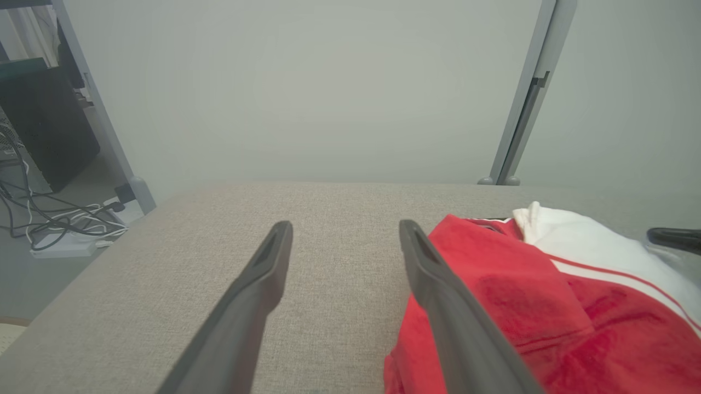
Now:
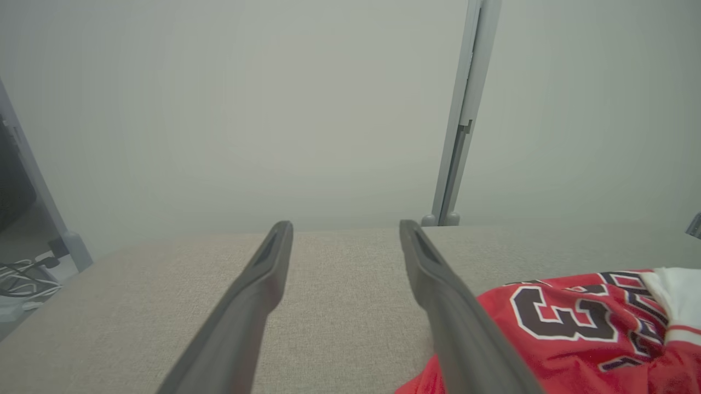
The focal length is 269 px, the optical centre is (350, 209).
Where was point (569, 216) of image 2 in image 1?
[644, 190]
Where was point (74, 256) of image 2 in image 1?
[140, 200]
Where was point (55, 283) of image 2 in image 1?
[122, 225]
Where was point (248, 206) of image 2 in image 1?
[301, 159]
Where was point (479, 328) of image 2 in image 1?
on the gripper
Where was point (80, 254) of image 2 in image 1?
[145, 198]
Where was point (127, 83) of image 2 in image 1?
[189, 27]
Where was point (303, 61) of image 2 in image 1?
out of view
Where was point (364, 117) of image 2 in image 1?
[427, 66]
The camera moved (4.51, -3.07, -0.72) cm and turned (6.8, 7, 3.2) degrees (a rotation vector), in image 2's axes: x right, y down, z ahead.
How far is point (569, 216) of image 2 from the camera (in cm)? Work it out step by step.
Same point in image 1: (644, 190)
Lens distortion: too large to triangulate
Depth by eye ≈ 83.6 cm
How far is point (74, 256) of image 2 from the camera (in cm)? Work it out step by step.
Same point in image 1: (140, 200)
Lens distortion: too large to triangulate
Depth by eye ≈ 67.4 cm
